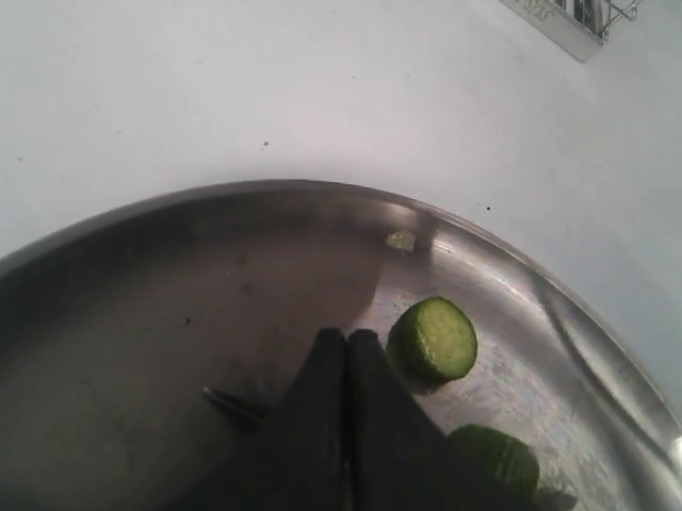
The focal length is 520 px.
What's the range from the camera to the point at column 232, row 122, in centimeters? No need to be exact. About 15 centimeters
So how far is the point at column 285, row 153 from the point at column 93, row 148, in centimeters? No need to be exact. About 5 centimeters
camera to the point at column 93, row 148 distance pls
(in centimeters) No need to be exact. About 13 centimeters
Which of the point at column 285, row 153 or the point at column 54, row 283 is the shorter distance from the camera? The point at column 54, row 283
